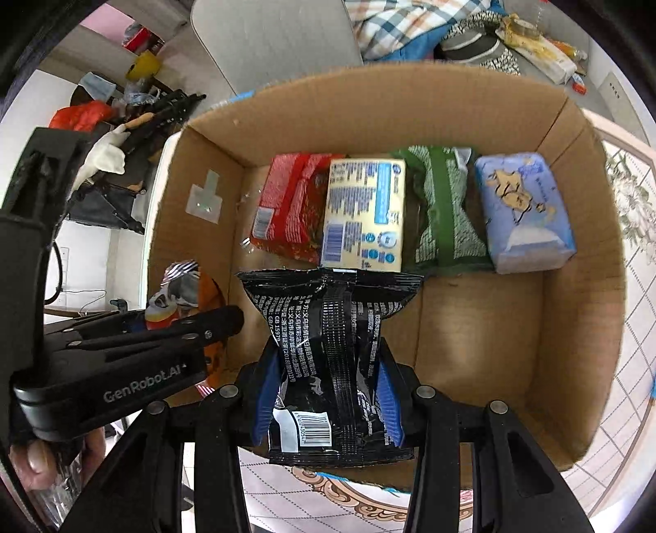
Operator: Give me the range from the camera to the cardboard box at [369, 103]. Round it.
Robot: About 0.15 m
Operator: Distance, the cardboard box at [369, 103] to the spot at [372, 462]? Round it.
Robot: About 0.23 m
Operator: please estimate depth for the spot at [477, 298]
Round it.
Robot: About 0.19 m
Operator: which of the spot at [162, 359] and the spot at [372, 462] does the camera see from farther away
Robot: The spot at [372, 462]
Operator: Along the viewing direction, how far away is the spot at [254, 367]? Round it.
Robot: About 0.09 m
